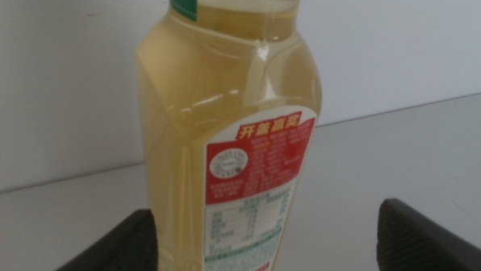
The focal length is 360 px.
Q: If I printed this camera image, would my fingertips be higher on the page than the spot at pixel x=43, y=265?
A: yes
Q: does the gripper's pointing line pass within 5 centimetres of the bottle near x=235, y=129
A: yes
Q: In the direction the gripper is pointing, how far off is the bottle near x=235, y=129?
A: 6 millimetres
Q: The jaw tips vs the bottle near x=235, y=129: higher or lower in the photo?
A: lower
